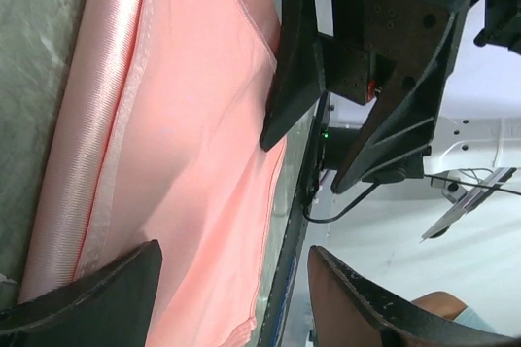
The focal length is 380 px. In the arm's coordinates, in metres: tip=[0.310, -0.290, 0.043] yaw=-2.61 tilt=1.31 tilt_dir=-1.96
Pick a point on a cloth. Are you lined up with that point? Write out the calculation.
Cloth: at (157, 158)
Going straight down, the gripper lands at: (154, 242)
Offset right in the picture ≈ 0.004 m
Offset up in the picture ≈ 0.035 m
Picture right, in the arm's axes = (cos(yaw), sin(yaw)) = (cos(-2.61), sin(-2.61)) = (-0.862, -0.507)
Picture up, in the arm's axes = (-sin(yaw), cos(yaw)) = (0.507, -0.862)
Move = offset right × picture right + offset up × picture up = 0.004 × (-0.862, -0.507) + 0.035 × (0.507, -0.862) = (0.014, -0.032) m
Target = tip + move = (0.310, -0.290) + (0.014, -0.032) = (0.324, -0.322) m
Distance to move = √(0.014² + (-0.032)²) = 0.035 m
Lined up (within 0.02 m)? 0.035 ≥ 0.02, so no
